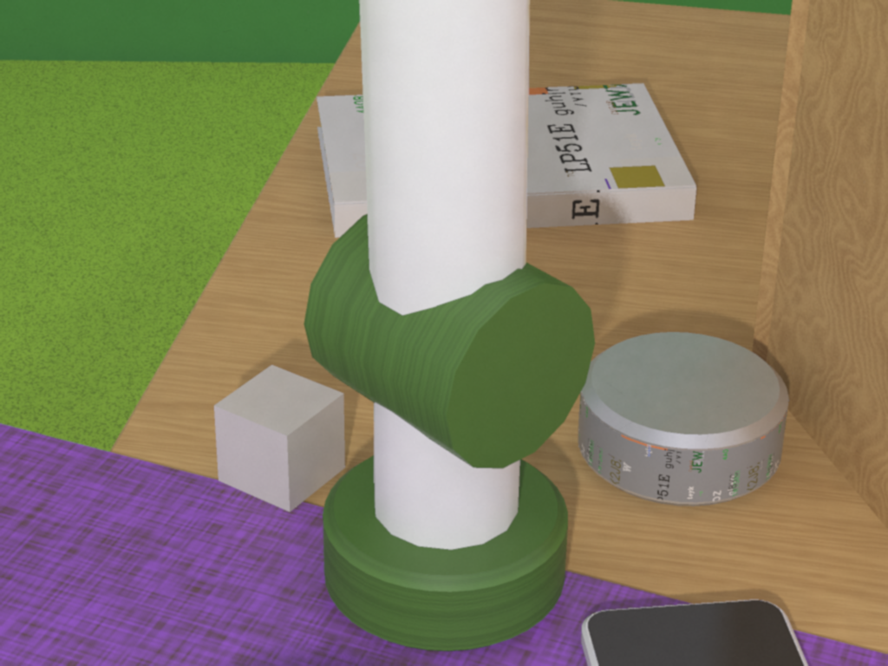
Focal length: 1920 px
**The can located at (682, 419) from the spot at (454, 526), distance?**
about 127 millimetres

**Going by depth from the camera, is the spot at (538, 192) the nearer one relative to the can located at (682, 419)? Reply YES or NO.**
NO

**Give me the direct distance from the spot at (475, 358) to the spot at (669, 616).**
about 140 millimetres

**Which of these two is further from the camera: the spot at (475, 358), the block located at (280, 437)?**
the block located at (280, 437)

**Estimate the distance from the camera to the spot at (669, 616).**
about 701 millimetres

